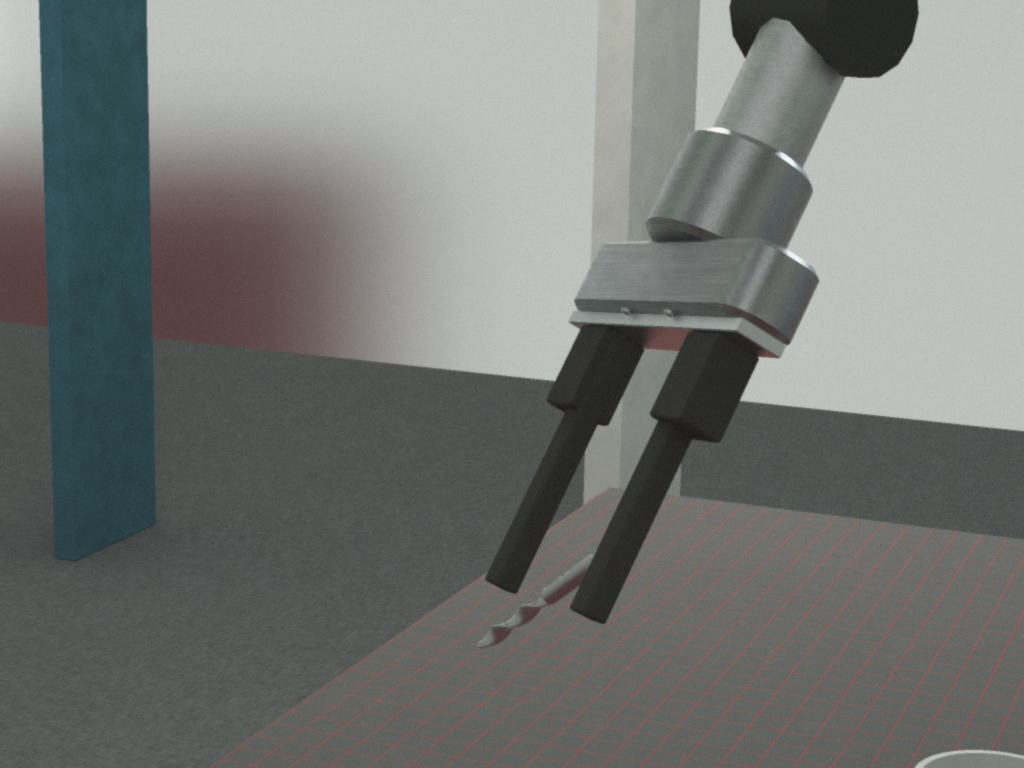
Estimate the camera's range to the spot at pixel (73, 538). Measure in mm. Answer in a sentence. The range from the camera to the spot at pixel (73, 538) is 4019 mm.
Depth estimate for the spot at pixel (727, 245), please. Measure in mm. Answer in a sentence. Measured from the camera, the spot at pixel (727, 245) is 740 mm away.
The spot at pixel (559, 395) is less than 1000 mm from camera, true? Yes
